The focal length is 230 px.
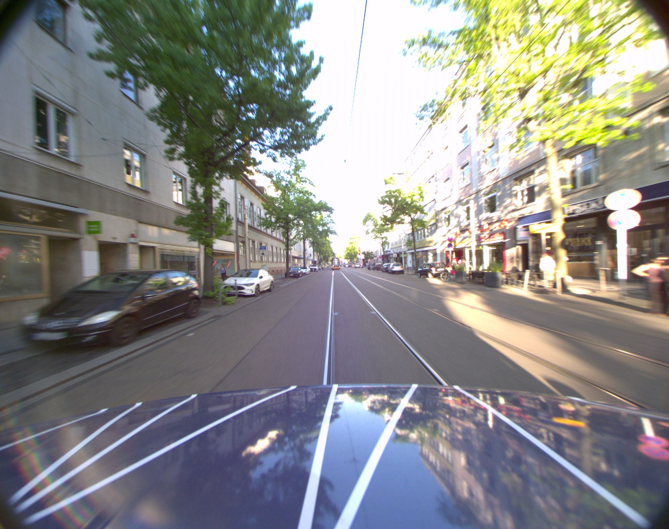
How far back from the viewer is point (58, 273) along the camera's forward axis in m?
8.83

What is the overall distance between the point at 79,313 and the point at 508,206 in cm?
2342

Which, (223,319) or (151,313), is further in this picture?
(223,319)

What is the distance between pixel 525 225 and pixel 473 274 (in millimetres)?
4553

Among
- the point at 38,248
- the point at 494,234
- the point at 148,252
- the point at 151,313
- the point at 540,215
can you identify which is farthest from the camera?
the point at 494,234

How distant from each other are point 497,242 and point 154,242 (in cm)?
2403

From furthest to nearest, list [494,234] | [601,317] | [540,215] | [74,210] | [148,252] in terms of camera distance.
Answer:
[494,234]
[540,215]
[148,252]
[74,210]
[601,317]

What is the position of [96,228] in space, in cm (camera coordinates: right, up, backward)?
(-920, 147, -904)

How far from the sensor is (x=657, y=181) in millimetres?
9694

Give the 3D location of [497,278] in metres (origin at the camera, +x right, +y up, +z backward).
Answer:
(8.40, -0.59, -12.24)

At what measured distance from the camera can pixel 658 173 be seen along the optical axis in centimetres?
966

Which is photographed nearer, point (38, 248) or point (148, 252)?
point (38, 248)

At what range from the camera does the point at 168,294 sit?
6490 mm

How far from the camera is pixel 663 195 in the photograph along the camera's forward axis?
8.83 m

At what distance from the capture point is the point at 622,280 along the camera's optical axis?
11.4m

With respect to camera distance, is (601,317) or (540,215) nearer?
(601,317)

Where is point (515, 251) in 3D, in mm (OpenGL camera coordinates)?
(13405, 1135, -17532)

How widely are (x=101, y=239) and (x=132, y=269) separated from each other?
6.18 ft

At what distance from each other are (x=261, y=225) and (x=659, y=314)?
27.2 m

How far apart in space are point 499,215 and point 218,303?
69.1 ft

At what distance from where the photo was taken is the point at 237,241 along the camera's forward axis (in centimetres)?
2298

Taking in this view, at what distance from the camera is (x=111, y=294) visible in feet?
21.0

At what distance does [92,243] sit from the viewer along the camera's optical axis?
9293 millimetres
